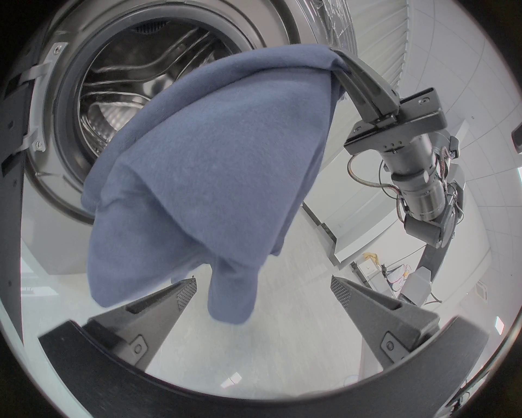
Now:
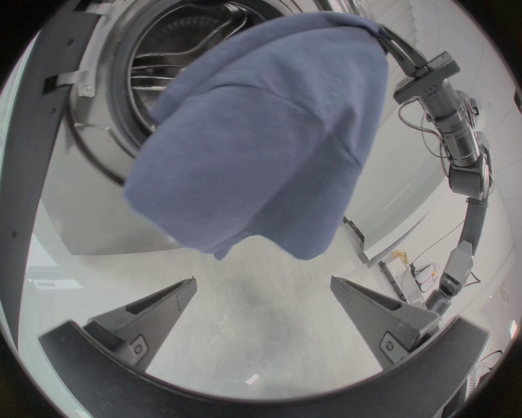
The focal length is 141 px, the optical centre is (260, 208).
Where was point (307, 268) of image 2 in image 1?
[274, 276]
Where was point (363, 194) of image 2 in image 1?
[336, 198]
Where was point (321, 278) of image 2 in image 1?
[288, 283]
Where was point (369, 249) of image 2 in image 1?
[340, 252]
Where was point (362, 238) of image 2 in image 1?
[335, 240]
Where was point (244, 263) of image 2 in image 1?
[209, 275]
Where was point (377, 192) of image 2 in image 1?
[349, 196]
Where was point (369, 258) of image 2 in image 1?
[340, 260]
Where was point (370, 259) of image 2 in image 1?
[340, 261]
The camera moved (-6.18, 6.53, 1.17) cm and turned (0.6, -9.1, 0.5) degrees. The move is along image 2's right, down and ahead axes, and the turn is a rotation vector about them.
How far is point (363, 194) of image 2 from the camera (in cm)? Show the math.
Match in image 1: (336, 198)
Lens distortion: too large to triangulate
Depth ≈ 199.0 cm
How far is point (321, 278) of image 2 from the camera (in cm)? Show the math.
Match in image 1: (288, 283)
Lens distortion: too large to triangulate
Depth ≈ 78.9 cm
